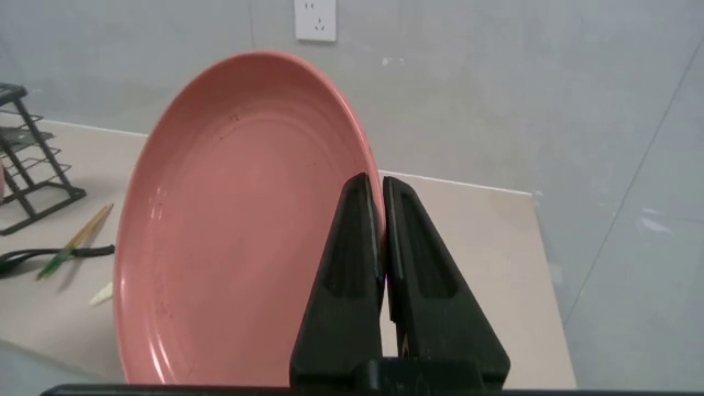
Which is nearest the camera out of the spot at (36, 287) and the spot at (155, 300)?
The spot at (155, 300), it seems.
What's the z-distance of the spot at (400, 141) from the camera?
Somewhere near 77.7 cm.
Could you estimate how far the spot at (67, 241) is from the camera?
Its depth is about 59.8 cm.
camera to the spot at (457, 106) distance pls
Estimated at 70.1 cm.
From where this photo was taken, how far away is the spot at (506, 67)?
About 64.0 cm from the camera.
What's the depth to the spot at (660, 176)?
I'd estimate 65.6 cm.
